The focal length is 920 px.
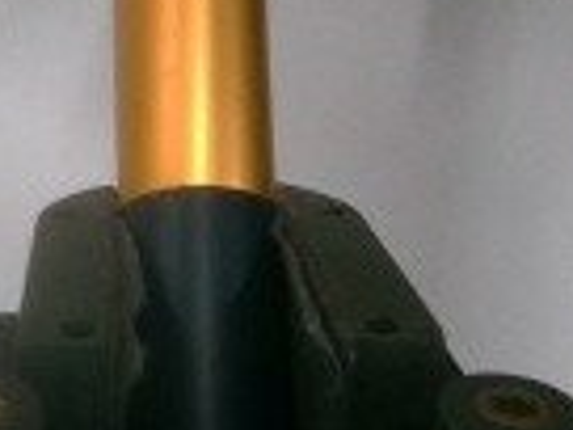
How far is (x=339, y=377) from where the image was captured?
0.072 m

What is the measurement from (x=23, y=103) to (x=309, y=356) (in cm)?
10.2

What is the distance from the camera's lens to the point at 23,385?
0.219 ft

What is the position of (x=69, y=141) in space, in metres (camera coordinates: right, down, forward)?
(-0.039, -0.013, 0.162)

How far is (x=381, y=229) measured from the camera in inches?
7.03

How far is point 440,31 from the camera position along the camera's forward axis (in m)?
0.203

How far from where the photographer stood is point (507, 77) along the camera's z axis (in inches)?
8.02

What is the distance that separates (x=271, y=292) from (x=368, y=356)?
16 millimetres

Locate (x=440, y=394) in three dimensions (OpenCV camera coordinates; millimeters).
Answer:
(11, 13, 71)

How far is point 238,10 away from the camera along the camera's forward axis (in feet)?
0.288

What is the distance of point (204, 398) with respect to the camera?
8.1 centimetres

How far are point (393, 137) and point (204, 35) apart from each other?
106 mm

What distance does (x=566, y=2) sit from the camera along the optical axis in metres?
0.218

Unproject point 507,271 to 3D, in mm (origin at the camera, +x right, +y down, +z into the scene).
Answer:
(41, 11, 185)

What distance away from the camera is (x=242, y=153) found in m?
0.085

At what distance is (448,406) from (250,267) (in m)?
0.022

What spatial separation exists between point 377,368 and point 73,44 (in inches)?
4.62
